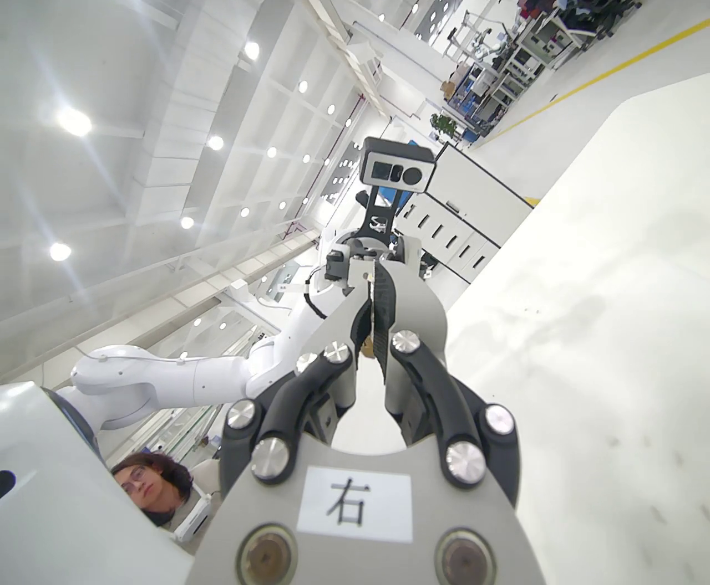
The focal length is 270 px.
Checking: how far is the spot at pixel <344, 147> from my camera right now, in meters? The spot at pixel <344, 147> sits 6.158 meters from the camera.
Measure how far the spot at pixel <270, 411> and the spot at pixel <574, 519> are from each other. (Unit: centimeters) Measured point to point, the spot at pixel <270, 411> and the spot at pixel <574, 519> are 22.8 centimeters apart.
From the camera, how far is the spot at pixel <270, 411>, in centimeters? The camera is separated from the spot at pixel <270, 411> by 6.7 centimeters.
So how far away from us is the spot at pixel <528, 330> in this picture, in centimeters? The depth of the spot at pixel <528, 330> is 32.0 centimeters.
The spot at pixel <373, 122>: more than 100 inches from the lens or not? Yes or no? yes
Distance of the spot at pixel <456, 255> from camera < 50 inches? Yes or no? no
